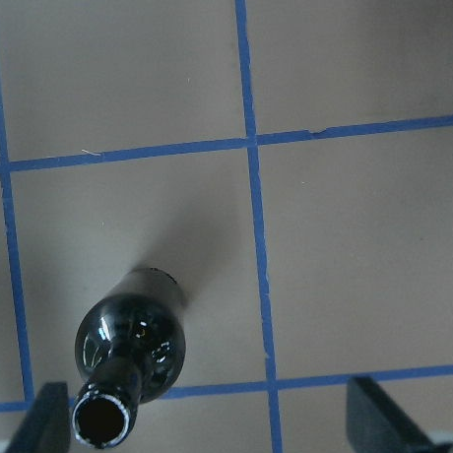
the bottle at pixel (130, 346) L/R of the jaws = Left.
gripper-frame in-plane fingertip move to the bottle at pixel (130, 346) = 3.6 cm left / 2.5 cm down.
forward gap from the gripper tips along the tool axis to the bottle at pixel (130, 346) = 10.8 cm.
